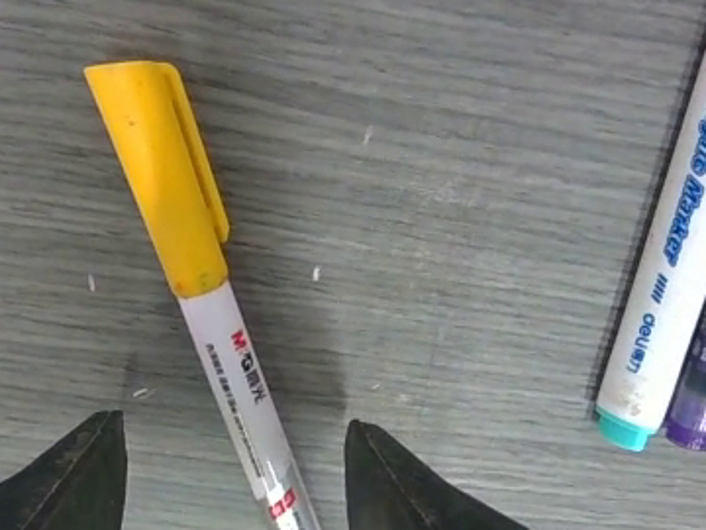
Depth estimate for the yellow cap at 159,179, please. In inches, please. About 5.0in from the camera.
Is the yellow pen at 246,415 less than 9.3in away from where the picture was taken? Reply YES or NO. YES
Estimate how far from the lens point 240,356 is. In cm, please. Roughly 14.1cm.
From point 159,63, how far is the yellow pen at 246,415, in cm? It's about 6.5cm.
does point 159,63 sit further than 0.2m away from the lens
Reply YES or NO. NO
